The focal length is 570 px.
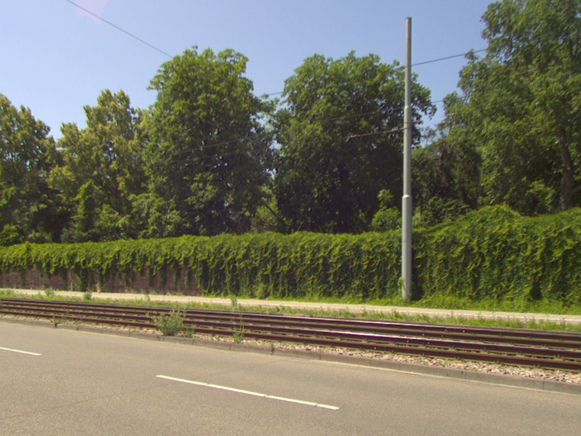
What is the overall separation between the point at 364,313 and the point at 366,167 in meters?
19.7

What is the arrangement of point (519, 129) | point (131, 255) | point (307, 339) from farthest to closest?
point (131, 255)
point (519, 129)
point (307, 339)

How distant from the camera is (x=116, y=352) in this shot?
10253 mm

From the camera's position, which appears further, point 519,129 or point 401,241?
point 519,129

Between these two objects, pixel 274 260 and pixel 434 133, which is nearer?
pixel 274 260

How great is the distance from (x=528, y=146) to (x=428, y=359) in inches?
673

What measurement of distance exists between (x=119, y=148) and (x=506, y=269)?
3126 centimetres

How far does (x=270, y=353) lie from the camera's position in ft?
34.1

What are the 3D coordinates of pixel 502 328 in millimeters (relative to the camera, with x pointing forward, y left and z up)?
(15037, -5273, -2723)

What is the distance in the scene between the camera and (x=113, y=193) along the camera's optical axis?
46.7 meters

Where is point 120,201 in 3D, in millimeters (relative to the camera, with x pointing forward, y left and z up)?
(43161, 13128, 1313)

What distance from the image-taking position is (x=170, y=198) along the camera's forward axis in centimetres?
3236

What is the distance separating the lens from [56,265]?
34.6 metres

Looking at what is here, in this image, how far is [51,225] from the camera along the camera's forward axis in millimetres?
43224

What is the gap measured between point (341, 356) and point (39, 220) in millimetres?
38787

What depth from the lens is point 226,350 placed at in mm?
10862

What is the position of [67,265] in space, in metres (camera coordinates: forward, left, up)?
(33.75, 13.66, -2.79)

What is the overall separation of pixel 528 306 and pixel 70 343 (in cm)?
1442

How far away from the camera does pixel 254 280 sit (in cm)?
2606

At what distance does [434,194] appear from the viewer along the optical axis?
43078 millimetres

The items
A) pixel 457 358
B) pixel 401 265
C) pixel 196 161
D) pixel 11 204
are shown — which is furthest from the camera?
pixel 11 204

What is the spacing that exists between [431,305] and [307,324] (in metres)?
6.88

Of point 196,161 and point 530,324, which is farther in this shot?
point 196,161
